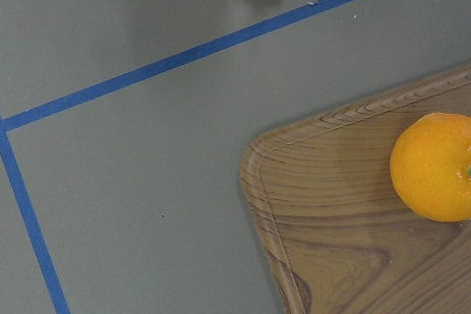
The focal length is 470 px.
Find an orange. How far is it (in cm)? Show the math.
Location: (450, 169)
Edge pixels: (449, 114), (449, 221)
Apparent span = 221 − 114 = 107 px
Actual span ≈ 7.1 cm
Depth = focal length × actual span / apparent span = 470 × 7.1 / 107 = 31.2 cm
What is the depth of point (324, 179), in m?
0.355
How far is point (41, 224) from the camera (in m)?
0.365
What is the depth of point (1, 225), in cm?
36.6
